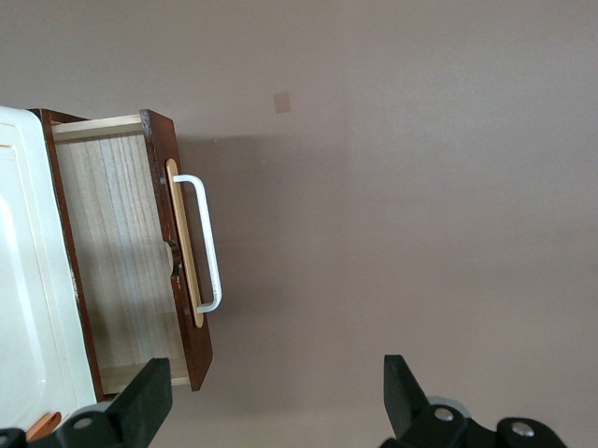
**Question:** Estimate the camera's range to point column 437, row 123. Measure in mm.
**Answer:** 550 millimetres

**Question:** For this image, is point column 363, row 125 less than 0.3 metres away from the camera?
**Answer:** No

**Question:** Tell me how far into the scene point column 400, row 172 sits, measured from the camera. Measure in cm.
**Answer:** 56.4 centimetres

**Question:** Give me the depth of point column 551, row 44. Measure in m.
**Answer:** 0.529 metres

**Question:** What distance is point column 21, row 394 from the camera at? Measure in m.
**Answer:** 0.314 metres

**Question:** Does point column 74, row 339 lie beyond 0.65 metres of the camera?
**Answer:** No

